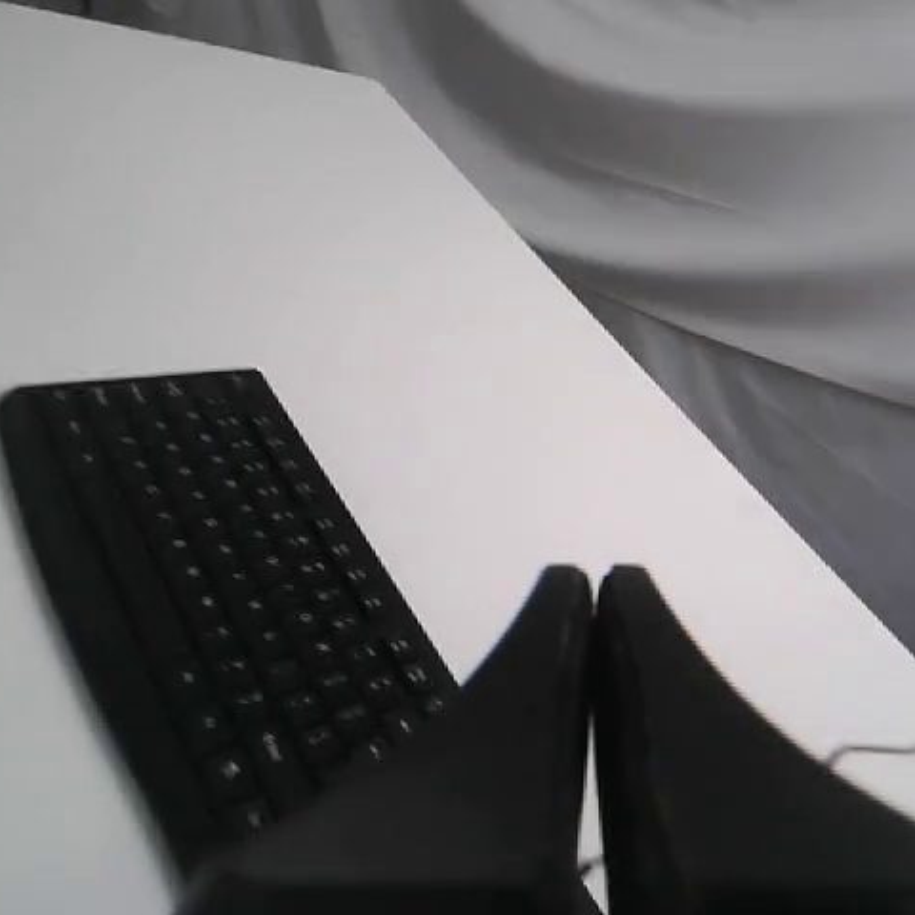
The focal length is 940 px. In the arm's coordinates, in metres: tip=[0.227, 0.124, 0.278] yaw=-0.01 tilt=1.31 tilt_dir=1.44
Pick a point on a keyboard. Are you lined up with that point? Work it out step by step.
Keyboard: at (203, 570)
Going straight down, the gripper lands: below the image
Error right in the image ~ -0.068 m
Error up in the image ~ 0.244 m
Image right, in the arm's axes = (cos(yaw), sin(yaw)) = (cos(-0.01), sin(-0.01)) = (1.000, -0.010)
Image up, in the arm's axes = (-sin(yaw), cos(yaw)) = (0.010, 1.000)
Move = error right * image right + error up * image up = -0.068 * (1.000, -0.010) + 0.244 * (0.010, 1.000) = (-0.066, 0.245) m
New position = tip + move = (0.227, 0.124) + (-0.066, 0.245) = (0.161, 0.369) m
Distance to move = sqrt((-0.066)**2 + 0.245**2) = 0.254 m
Lined up (within 0.02 m)? 0.254 >= 0.02, so no
